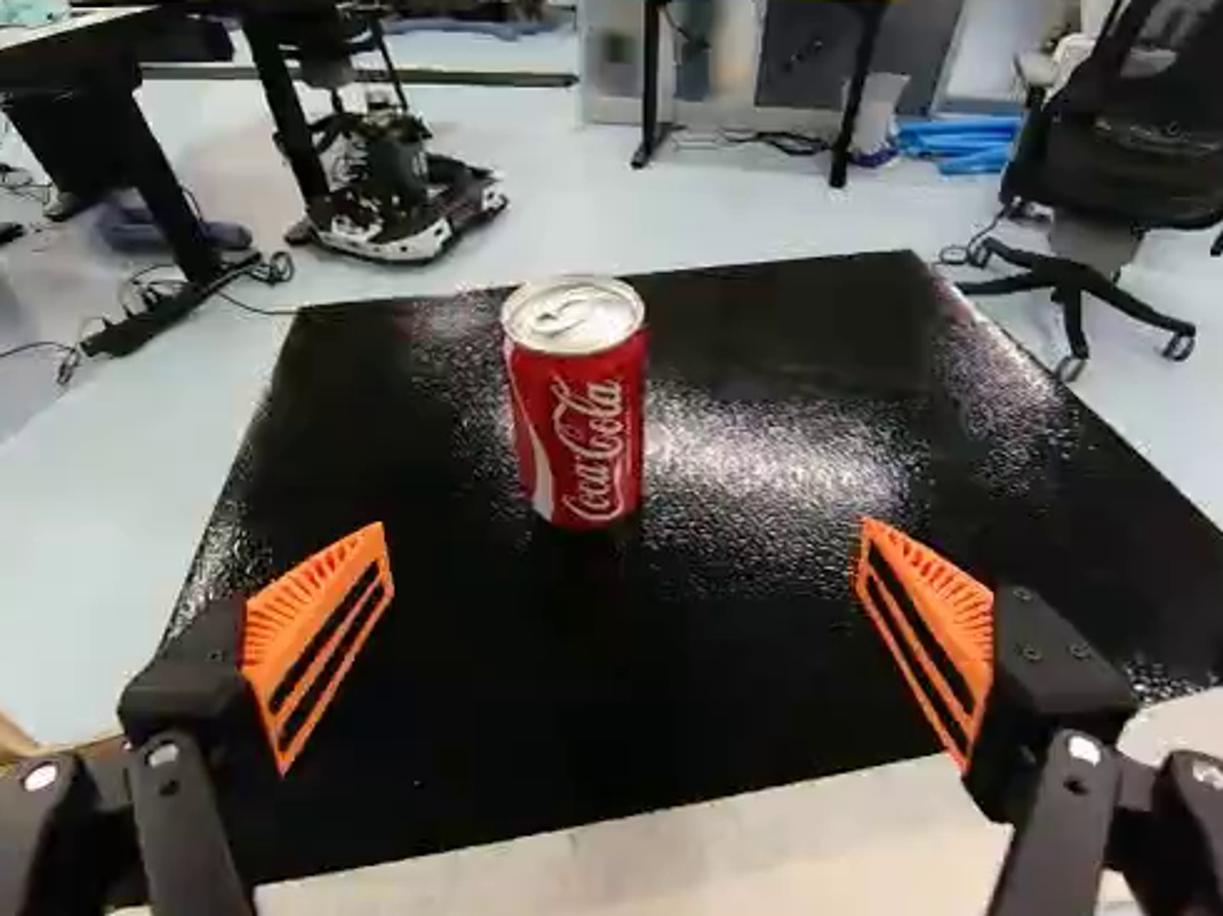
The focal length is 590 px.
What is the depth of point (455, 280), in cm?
199.5
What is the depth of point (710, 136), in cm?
297.9
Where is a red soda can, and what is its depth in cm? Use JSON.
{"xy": [587, 438], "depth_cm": 23.7}
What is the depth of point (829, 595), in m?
0.25
